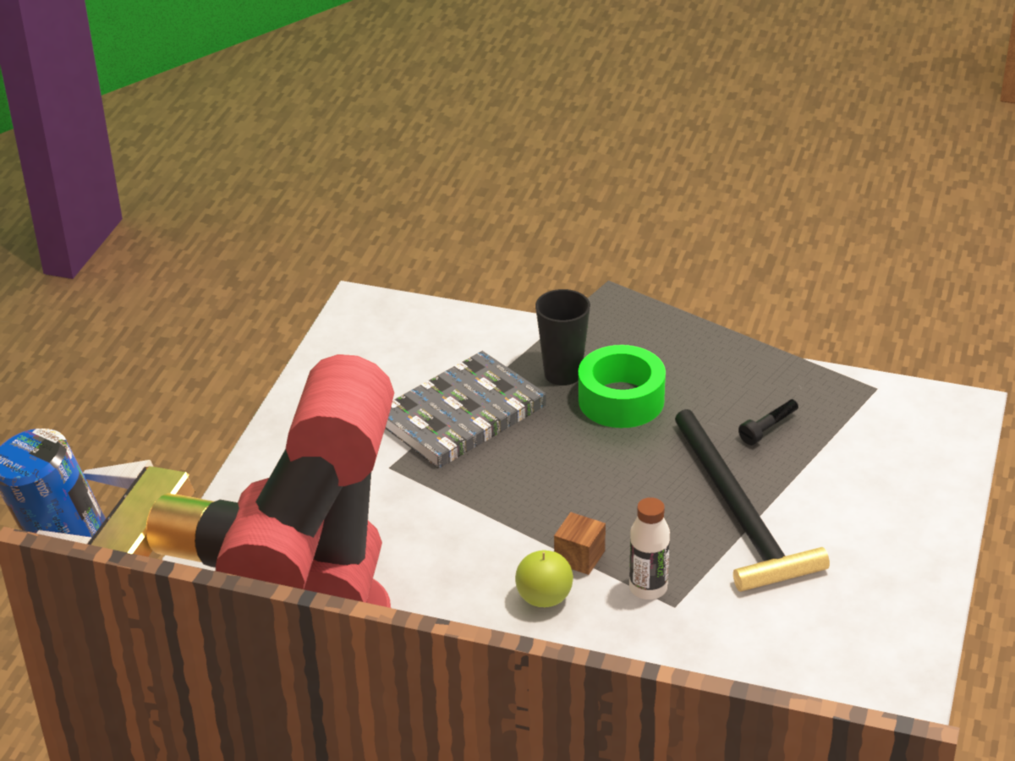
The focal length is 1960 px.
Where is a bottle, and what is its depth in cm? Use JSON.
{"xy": [649, 550], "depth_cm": 220.3}
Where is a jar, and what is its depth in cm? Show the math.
Pixel: (46, 485)
Endpoints: (8, 509), (81, 472)
Size in pixels = sqrt((81 - 8)^2 + (509 - 472)^2) = 82 px
Real size ≈ 8.6 cm
Depth = focal length * real size / size in pixels = 1960 * 8.6 / 82 = 205.6 cm
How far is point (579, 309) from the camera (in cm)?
254.0
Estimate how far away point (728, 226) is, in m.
4.344
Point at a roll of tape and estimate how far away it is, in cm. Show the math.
Pixel: (622, 402)
Endpoints: (578, 386), (664, 386)
Size in pixels = 664 - 578 = 86 px
Real size ≈ 10.8 cm
Depth = focal length * real size / size in pixels = 1960 * 10.8 / 86 = 246.1 cm
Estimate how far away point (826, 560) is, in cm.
226.6
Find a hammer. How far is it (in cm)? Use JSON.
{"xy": [748, 518], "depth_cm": 231.9}
